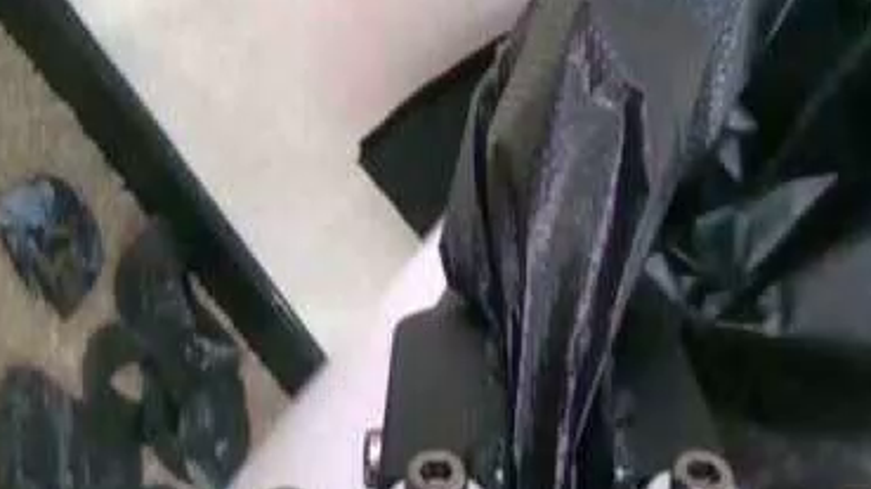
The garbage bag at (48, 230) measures 0.05 m across.
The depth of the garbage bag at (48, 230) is 0.45 m.
